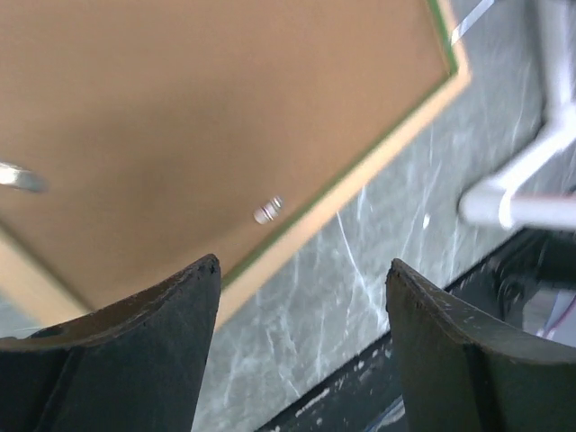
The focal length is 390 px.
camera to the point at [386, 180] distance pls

I'd estimate 30.1 cm.

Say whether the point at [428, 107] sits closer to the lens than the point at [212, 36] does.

No

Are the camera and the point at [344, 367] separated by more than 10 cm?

Yes

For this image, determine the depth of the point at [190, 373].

The point at [190, 373] sits about 11.7 cm away.

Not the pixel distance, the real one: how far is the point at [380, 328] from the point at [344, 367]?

They're about 4.5 cm apart.

